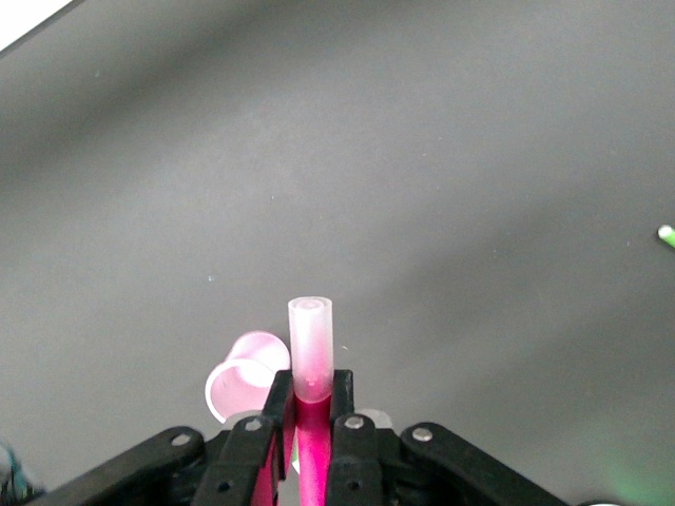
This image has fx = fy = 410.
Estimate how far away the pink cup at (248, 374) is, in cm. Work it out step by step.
Physical size ≈ 12.8 cm
Edges: (215, 418), (277, 337)
Apparent size = √((277 − 215)² + (418 − 337)²) = 102 px
Distance from the camera = focal length × physical size ÷ apparent size = 410 × 12.8 ÷ 102 = 51.5 cm
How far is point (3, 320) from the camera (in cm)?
56.3
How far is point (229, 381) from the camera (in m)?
0.508
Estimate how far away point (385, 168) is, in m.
0.514
